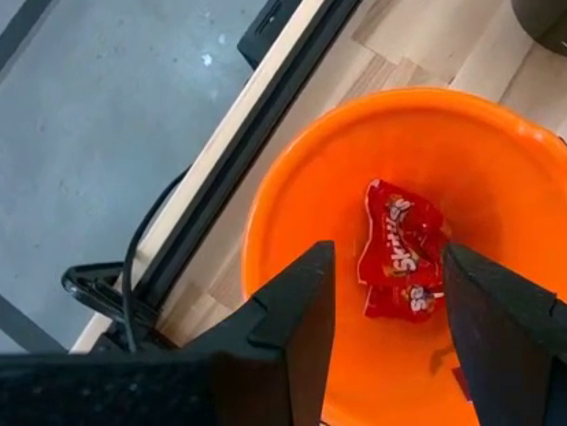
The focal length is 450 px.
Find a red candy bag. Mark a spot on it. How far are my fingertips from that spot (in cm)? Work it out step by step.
Where the fingertips would meet: at (391, 261), depth ≈ 11.0 cm
Red candy bag: at (399, 262), depth ≈ 29.9 cm
Ahead = object depth − fingertip depth = 29.9 − 11.0 = 18.9 cm
Right of the fingertips ≈ 2.3 cm
Down from the fingertips ≈ 3.4 cm
Straight-line distance = √(ahead² + right² + down²) = √(18.9² + 2.3² + 3.4²) = 19.3 cm
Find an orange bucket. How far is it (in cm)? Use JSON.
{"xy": [436, 140], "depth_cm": 24.5}
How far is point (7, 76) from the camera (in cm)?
131.9
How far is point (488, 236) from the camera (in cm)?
29.5
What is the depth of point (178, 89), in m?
1.25
